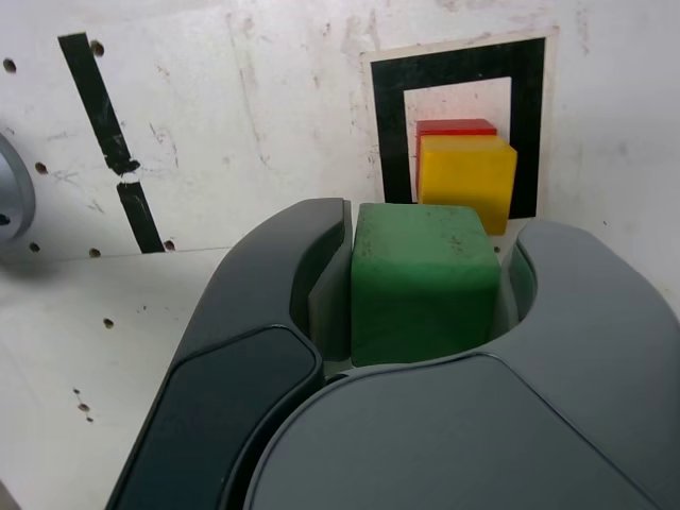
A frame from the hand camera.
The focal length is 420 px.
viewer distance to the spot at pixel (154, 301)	34 cm
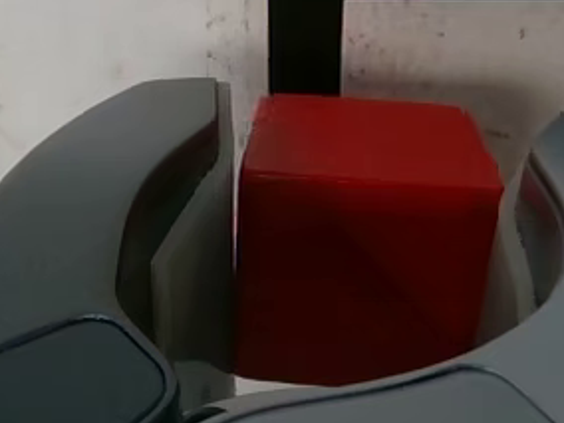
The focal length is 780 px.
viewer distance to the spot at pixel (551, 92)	19 cm
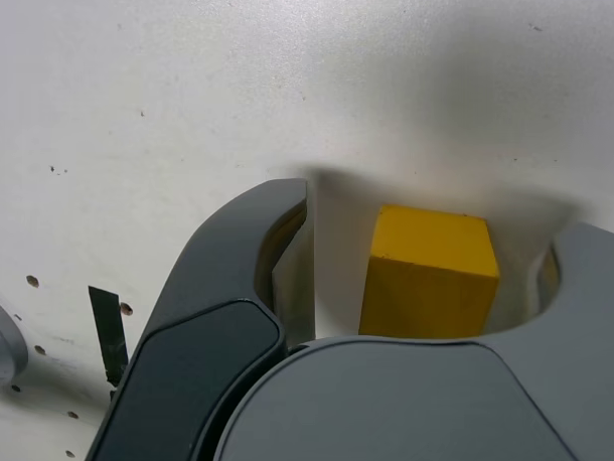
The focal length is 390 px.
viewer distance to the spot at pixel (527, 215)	14 cm
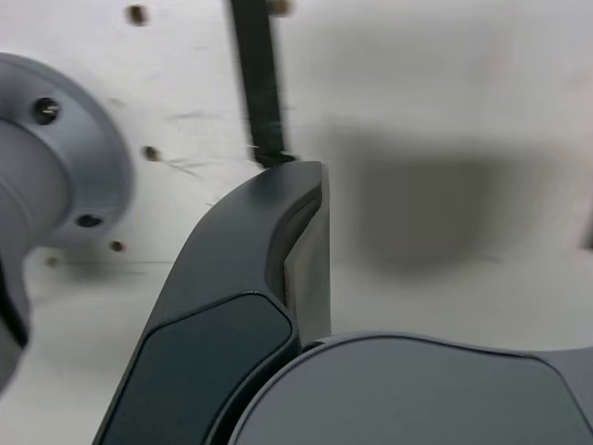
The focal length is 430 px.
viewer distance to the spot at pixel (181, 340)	7 cm
